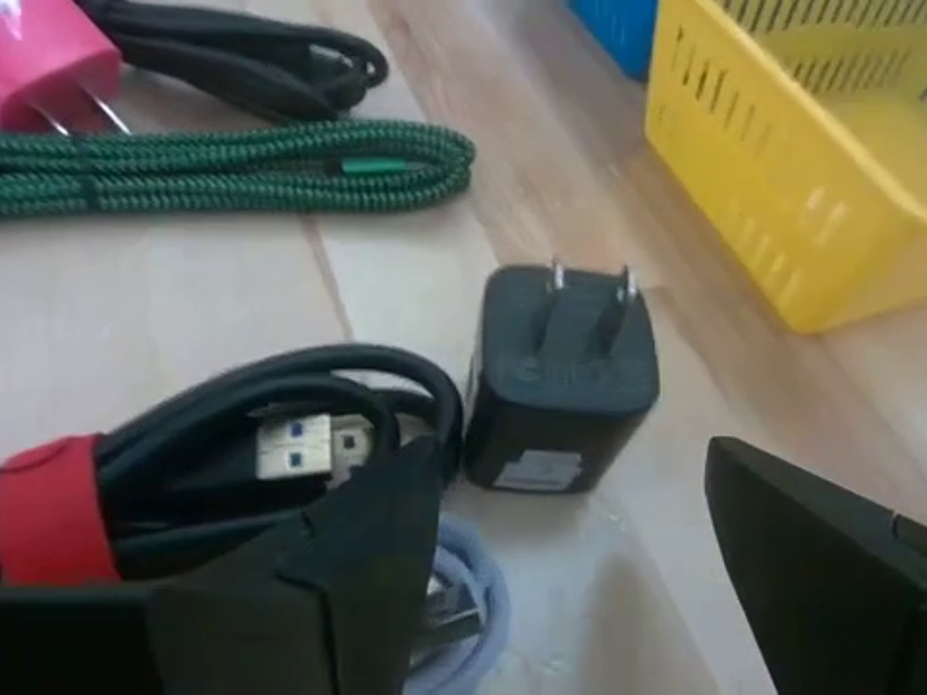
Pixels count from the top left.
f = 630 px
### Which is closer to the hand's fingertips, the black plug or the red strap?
black plug

